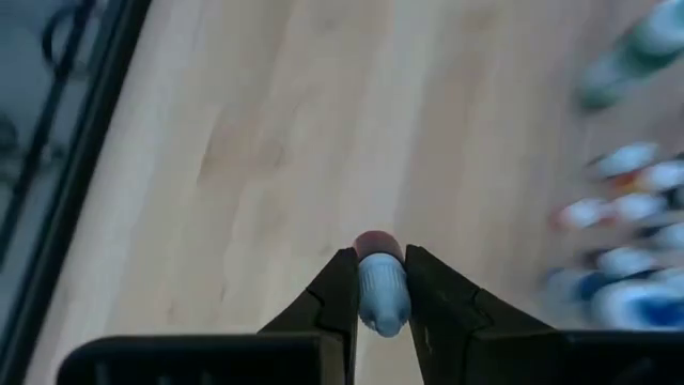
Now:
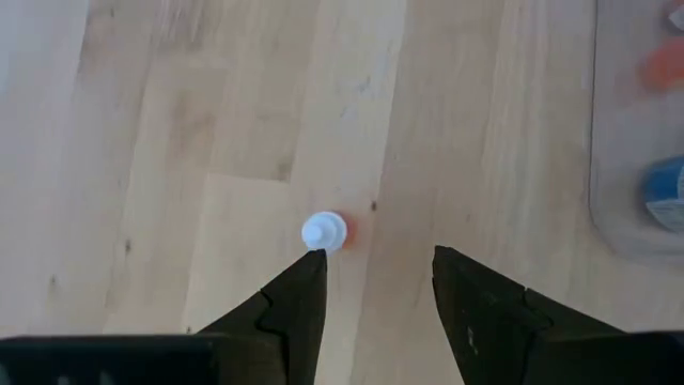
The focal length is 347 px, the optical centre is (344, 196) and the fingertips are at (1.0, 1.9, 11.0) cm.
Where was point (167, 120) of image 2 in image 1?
[256, 212]
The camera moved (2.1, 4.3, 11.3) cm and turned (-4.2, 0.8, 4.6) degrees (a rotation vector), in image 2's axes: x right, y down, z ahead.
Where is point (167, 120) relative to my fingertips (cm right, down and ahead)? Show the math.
Match in image 1: (256, 212)
Lens distortion: small
With the camera's turn undone = (256, 212) rotated by (4.2, -0.8, -4.6) degrees = (252, 194)
Parallax in x = 252 - 167 = 85 px
Pixels from centre = 252 - 344 = -92 px
Depth = (focal length × move right - pixels from centre × move ahead) / parallax = (347 × 2.1 - (-92) × 11.3) / 85 = (728.7 - (-1039.6)) / 85 = 1768.3 / 85 = 20.8 cm
Right of the camera = (x - centre x) × depth / focal length = (167 - 344) × 20.8 / 347 = -10.6 cm
Down from the camera = (y - centre y) × depth / focal length = (120 - 196) × 20.8 / 347 = -4.6 cm
Offset = (right, down, depth) - fingertips = (-10.6, -4.6, 20.8) - (1.0, 1.9, 11.0) = (-11.6, -6.5, 9.8) cm
Would closing now pinch that exact spot? no
